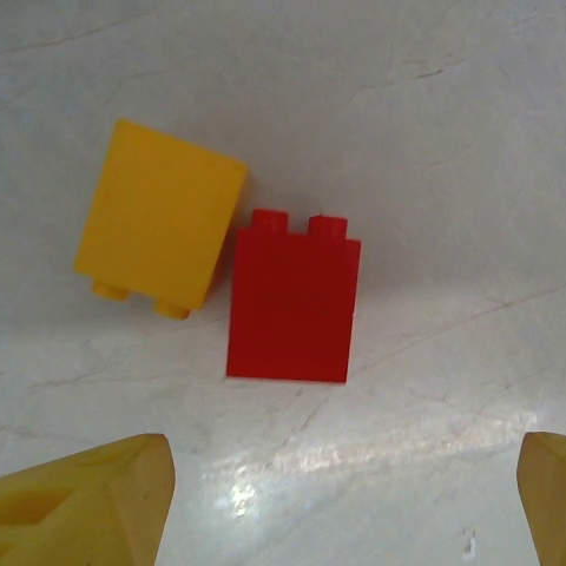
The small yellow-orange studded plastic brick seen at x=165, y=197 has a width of 1.2 inches.
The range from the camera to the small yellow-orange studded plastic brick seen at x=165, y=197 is 4.3 inches.
